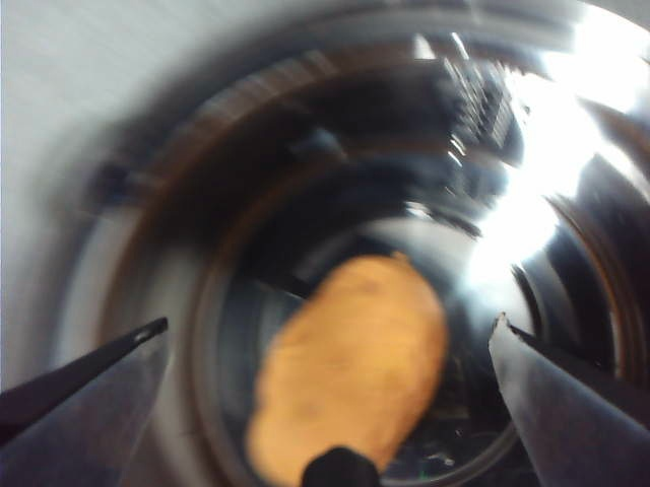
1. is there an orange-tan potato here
yes
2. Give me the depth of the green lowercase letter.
I can't tell, because I don't see any green lowercase letter.
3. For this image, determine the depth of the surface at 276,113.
19.3 centimetres
